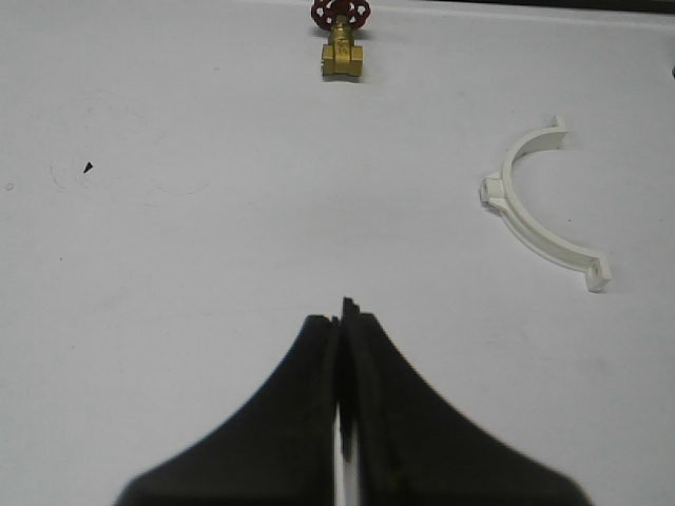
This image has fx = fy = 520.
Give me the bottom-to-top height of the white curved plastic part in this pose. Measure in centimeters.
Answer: 1.7cm
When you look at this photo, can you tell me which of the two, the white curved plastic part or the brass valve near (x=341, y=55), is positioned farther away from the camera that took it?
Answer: the brass valve
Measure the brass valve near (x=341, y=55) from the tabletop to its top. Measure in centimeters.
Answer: 2.7cm
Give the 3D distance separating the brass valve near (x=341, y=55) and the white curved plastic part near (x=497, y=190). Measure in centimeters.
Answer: 17.5cm
